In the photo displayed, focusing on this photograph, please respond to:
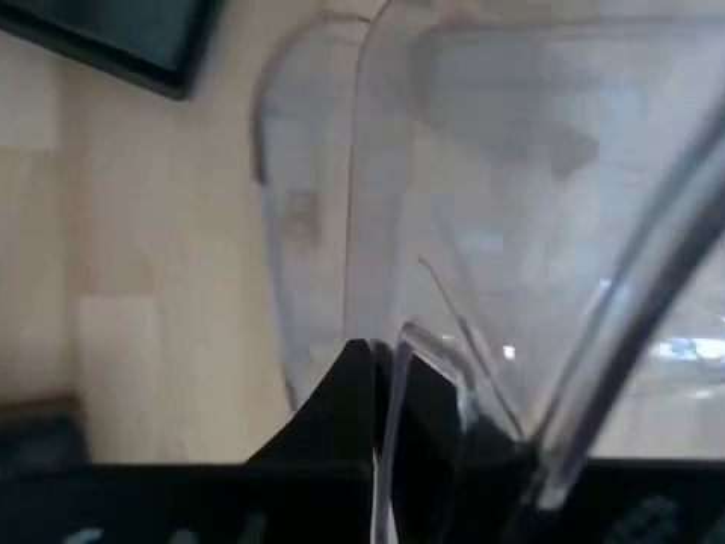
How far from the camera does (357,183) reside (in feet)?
0.939

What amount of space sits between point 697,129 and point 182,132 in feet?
1.076

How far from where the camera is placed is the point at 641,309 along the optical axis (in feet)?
1.195

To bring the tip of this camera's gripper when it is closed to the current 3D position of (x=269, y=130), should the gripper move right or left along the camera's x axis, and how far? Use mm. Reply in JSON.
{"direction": "left", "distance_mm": 54}

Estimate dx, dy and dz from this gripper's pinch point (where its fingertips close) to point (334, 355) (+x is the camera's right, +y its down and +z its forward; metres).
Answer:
(-0.021, 0.034, 0.197)

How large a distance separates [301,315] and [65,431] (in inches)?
5.91

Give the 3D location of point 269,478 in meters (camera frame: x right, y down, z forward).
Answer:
(-0.007, 0.014, 0.034)

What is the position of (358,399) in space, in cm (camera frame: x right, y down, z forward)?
(-0.1, 1.9, 7.5)

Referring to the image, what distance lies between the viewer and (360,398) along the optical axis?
0.076 meters

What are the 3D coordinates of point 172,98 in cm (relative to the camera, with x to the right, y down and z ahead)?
(-9.6, -8.8, 24.2)

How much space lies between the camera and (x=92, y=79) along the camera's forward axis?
0.759ft

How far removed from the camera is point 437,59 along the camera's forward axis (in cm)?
28.3

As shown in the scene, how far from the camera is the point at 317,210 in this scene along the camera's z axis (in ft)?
0.928

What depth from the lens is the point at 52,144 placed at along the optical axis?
232mm

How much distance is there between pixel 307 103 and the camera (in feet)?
0.876

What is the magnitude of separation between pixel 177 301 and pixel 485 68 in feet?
0.734

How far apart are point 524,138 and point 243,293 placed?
196 mm

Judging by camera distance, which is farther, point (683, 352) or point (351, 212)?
point (683, 352)

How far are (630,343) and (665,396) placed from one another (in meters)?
0.064

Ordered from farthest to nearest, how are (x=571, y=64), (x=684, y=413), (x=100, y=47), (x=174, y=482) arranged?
(x=684, y=413) > (x=571, y=64) > (x=100, y=47) > (x=174, y=482)

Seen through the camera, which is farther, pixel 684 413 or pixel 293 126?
pixel 684 413

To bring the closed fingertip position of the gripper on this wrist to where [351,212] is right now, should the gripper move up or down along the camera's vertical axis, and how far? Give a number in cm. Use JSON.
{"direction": "up", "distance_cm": 5.4}

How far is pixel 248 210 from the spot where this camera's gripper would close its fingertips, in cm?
18.2

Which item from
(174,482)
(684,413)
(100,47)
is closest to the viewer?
(174,482)

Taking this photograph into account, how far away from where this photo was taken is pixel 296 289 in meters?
0.290

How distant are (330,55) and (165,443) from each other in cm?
24.5
